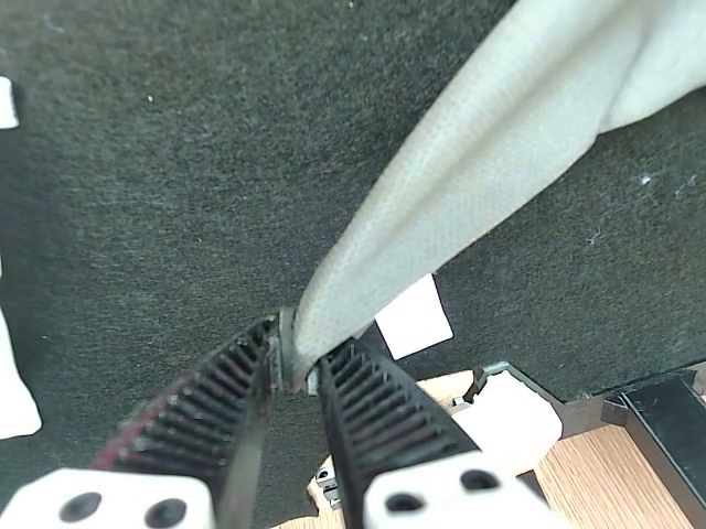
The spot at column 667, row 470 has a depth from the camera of 27 centimetres.
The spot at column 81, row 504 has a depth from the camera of 7 centimetres.
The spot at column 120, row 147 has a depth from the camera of 16 centimetres.
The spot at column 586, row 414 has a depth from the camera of 30 centimetres.
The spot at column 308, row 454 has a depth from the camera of 26 centimetres.
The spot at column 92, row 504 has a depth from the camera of 7 centimetres.
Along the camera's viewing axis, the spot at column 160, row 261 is 18 centimetres out.
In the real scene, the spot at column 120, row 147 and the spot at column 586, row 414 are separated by 28 centimetres, point to point.
